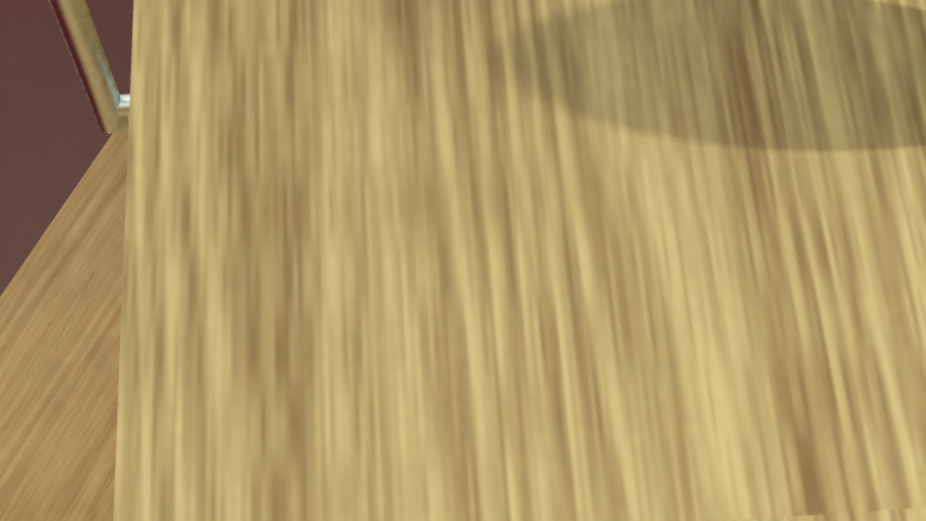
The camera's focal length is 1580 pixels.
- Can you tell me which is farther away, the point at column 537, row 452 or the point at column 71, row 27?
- the point at column 71, row 27
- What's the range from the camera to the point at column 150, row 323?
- around 329 mm
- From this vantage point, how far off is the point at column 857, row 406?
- around 320 mm
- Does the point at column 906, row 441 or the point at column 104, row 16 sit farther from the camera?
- the point at column 104, row 16
